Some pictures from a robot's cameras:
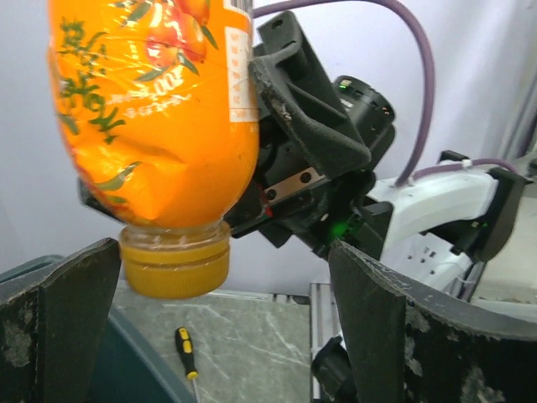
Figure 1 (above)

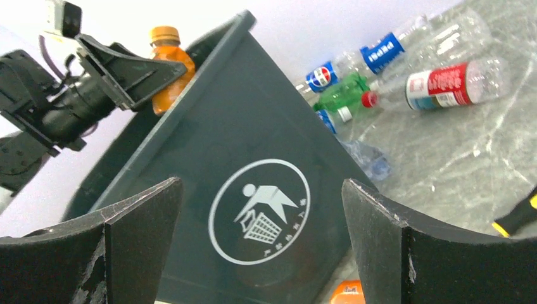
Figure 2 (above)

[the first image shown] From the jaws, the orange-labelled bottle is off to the left as seen in the photo.
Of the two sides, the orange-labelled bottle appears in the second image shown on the right.
